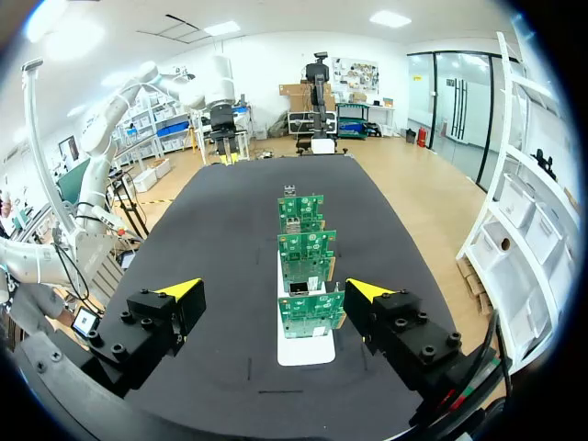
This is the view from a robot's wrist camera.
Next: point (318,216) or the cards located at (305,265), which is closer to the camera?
It looks like the cards located at (305,265) is nearer.
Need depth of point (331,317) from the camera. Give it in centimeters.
18.0 centimeters from the camera.
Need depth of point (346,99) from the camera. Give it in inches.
Roughly 138.8 inches.
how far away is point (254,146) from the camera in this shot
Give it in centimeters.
It's roughly 351.2 centimeters from the lens.
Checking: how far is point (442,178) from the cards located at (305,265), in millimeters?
About 2971 millimeters apart.
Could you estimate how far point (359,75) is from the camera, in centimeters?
The camera is 319.3 centimeters from point (359,75).
